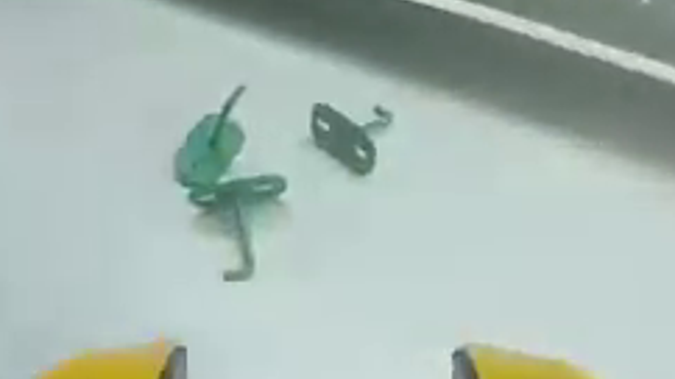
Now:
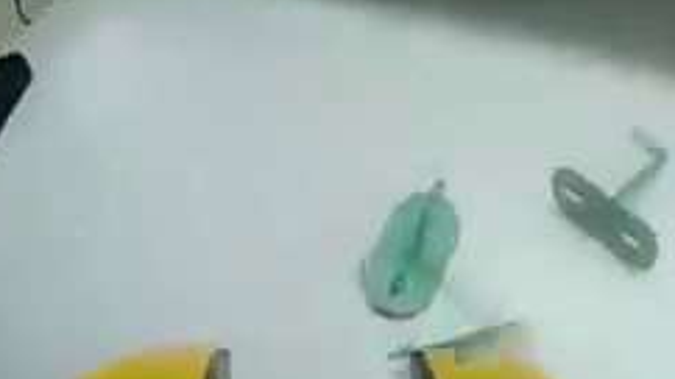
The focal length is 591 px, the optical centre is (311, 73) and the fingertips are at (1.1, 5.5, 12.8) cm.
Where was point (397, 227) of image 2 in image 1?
[199, 131]
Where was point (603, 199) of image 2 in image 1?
[347, 126]
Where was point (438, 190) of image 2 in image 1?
[228, 111]
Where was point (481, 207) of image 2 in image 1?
[260, 127]
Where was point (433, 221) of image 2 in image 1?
[225, 130]
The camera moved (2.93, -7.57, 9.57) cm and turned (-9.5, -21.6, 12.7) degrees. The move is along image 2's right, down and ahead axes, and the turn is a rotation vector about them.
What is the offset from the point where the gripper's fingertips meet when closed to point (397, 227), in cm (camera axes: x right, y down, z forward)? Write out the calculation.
Match in image 1: (199, 131)
Lens distortion: small
Without the rotation = (199, 131) rotated by (9.5, 21.6, -12.7) degrees = (428, 31)
Parallax in y = 31 − 227 = -196 px
Pixels from centre = 31 − 73 = -42 px
Depth = (focal length × move down − pixels from centre × move ahead) ÷ parallax = (591 × (-7.57) − (-42) × 9.57) ÷ (-196) = (-4473.87 − (-401.94)) ÷ (-196) = -4071.93 ÷ (-196) = 20.8 cm
Right of the camera ≈ 3.1 cm
Down from the camera ≈ 5.6 cm
Offset = (right, down, depth) − fingertips = (3.1, 5.6, 20.8) − (1.1, 5.5, 12.8) = (2.0, 0.1, 8.0) cm
Between the fingers? no
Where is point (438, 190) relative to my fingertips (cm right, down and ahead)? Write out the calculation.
Match in image 1: (228, 111)
Lens distortion: small
Without the rotation = (228, 111) rotated by (9.5, 21.6, -12.7) degrees = (452, 5)
Parallax in y = 5 − 190 = -185 px
Pixels from centre = 5 − 73 = -68 px
Depth = (focal length × move down − pixels from centre × move ahead) ÷ parallax = (591 × (-7.57) − (-68) × 9.57) ÷ (-185) = (-4473.87 − (-650.76)) ÷ (-185) = -3823.11 ÷ (-185) = 20.7 cm
Right of the camera ≈ 4.6 cm
Down from the camera ≈ 4.2 cm
Offset = (right, down, depth) − fingertips = (4.6, 4.2, 20.7) − (1.1, 5.5, 12.8) = (3.5, -1.3, 7.9) cm
Between the fingers? no
